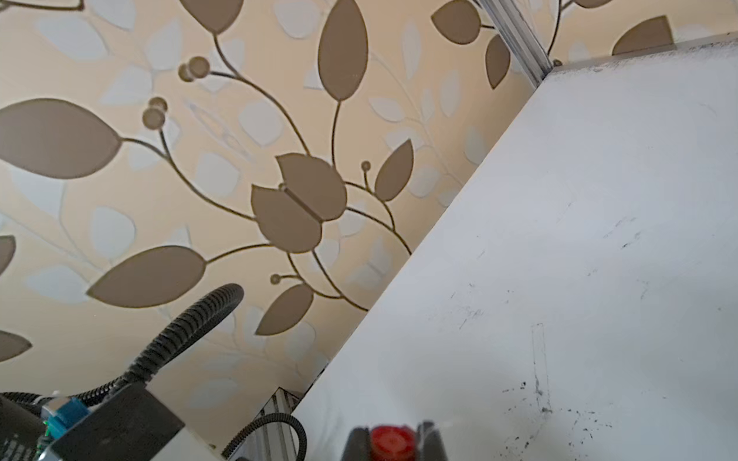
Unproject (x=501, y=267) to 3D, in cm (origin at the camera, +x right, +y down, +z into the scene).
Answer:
(16.6, 4.3, 48.1)

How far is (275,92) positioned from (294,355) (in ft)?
1.362

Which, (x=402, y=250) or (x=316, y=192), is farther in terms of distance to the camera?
(x=402, y=250)

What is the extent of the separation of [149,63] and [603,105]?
0.618 m

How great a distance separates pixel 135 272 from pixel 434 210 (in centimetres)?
49.8

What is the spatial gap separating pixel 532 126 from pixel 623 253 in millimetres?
306

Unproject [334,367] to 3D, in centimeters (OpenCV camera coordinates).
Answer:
(-5.2, 20.0, 62.6)

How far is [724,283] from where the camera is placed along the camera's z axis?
291 millimetres

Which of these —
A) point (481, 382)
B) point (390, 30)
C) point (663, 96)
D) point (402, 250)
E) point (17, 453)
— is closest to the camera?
point (17, 453)

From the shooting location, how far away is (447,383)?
438 mm

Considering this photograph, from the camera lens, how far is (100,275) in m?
0.581

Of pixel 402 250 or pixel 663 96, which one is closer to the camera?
pixel 663 96

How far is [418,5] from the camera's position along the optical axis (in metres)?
0.650

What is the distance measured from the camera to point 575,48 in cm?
64.5

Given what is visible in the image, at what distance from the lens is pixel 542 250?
1.475ft

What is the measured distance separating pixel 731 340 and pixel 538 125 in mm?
410

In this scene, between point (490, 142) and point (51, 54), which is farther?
point (490, 142)

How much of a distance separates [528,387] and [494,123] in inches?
20.43

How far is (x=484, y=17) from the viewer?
0.695 meters

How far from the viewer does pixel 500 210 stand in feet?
1.802

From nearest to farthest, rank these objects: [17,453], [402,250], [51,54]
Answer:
[17,453]
[51,54]
[402,250]

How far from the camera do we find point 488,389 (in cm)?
39.5

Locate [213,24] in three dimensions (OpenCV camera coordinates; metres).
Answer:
(-0.215, -0.269, 0.558)
